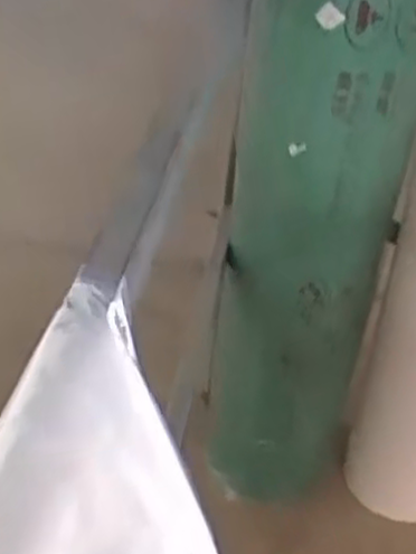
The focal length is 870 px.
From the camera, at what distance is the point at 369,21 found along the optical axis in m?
1.190

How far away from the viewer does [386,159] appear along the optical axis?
4.390 feet

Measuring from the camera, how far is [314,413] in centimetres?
162.8

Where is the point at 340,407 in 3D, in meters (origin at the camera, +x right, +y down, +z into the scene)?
(0.245, 0.244, 1.638)

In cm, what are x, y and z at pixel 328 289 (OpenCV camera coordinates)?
(20.2, 2.1, 148.4)

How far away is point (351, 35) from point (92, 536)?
3.285ft

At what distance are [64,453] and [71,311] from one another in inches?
3.86

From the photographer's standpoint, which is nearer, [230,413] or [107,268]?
[107,268]

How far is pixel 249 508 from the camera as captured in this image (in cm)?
164.6

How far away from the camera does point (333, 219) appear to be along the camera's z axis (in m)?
1.373

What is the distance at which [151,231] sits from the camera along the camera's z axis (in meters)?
0.547

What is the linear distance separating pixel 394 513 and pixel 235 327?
50.9 cm

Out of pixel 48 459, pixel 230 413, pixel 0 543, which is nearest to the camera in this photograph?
pixel 0 543

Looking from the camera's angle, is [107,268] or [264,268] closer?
[107,268]

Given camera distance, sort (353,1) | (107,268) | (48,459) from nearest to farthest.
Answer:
1. (48,459)
2. (107,268)
3. (353,1)

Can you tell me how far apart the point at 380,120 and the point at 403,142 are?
0.245 feet

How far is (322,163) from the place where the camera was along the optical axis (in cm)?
129.6

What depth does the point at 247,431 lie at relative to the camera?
160.9 centimetres

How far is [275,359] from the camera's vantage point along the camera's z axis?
1548mm

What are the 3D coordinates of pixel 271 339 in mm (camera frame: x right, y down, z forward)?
(109, 109, 1521)

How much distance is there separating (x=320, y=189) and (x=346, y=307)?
275 mm

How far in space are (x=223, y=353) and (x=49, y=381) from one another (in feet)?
3.648
